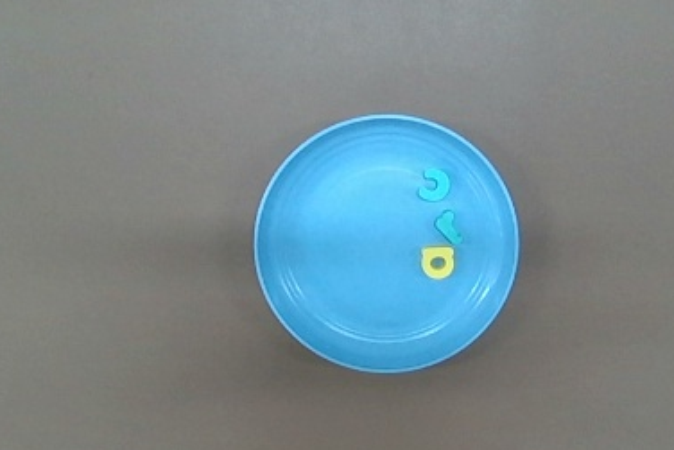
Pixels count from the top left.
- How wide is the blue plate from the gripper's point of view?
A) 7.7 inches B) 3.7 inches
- A) 7.7 inches
